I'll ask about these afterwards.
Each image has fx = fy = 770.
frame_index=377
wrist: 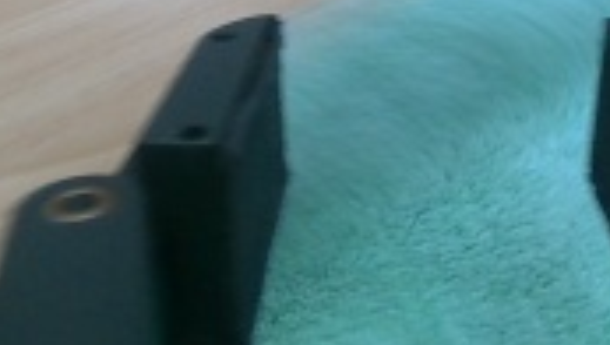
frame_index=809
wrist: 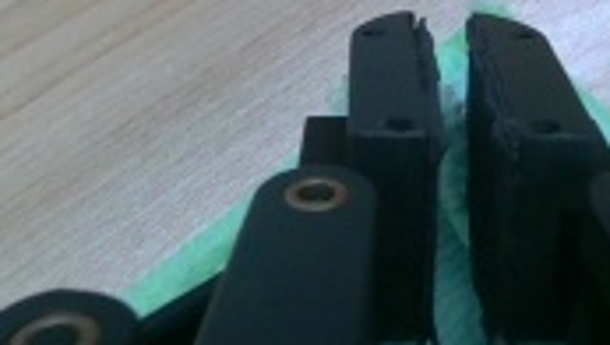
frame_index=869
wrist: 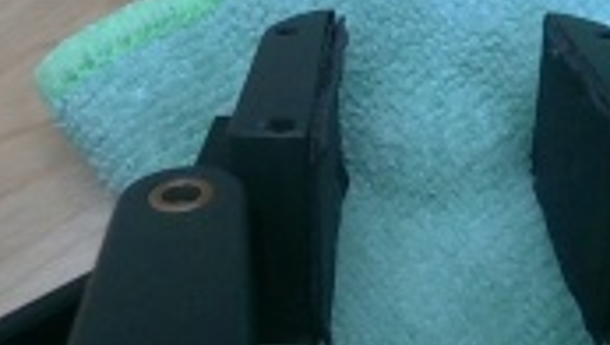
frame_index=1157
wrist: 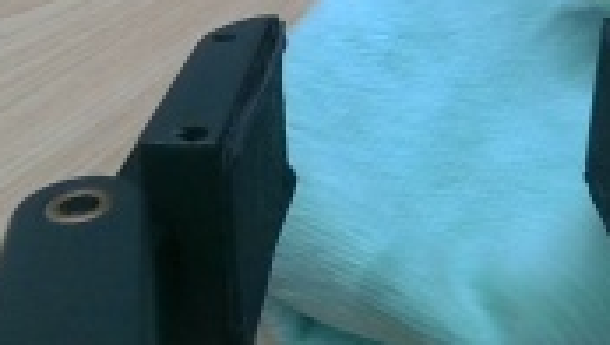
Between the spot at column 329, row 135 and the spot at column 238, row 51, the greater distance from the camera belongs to the spot at column 329, row 135.
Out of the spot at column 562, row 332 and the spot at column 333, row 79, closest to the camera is the spot at column 562, row 332.
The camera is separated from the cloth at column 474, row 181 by one hundred sixty-four millimetres.
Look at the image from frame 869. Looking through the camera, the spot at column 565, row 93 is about eighty-five millimetres away.
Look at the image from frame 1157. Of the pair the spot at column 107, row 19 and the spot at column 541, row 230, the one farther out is the spot at column 107, row 19.
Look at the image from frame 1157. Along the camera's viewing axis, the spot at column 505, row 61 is one hundred eighty-four millimetres out.
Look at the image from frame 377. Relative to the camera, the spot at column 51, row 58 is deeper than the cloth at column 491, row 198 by thirty-three millimetres.
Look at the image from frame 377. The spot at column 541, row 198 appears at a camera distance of one hundred eighty-four millimetres.
